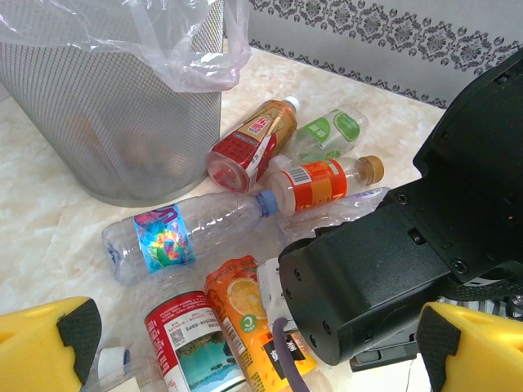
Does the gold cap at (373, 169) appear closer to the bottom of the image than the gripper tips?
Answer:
nope
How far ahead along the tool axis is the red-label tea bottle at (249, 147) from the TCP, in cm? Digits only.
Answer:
32.4
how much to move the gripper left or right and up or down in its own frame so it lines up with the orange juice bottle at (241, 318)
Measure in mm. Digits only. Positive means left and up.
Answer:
(15, -152)
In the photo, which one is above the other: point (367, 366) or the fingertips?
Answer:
the fingertips
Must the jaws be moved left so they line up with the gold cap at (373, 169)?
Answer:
nope
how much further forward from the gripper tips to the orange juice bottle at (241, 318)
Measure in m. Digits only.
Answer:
0.143
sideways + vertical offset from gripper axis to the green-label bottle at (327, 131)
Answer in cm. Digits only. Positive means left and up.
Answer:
(-9.5, -3.9)
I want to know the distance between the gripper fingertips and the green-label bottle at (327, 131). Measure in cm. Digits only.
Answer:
38.5
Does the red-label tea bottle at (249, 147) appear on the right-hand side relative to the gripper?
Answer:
nope
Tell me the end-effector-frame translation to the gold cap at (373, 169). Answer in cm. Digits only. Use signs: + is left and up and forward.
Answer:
(-15.5, -8.2, 33.6)
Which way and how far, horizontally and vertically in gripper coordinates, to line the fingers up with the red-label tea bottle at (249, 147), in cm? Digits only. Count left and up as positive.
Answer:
(1.1, -4.8)
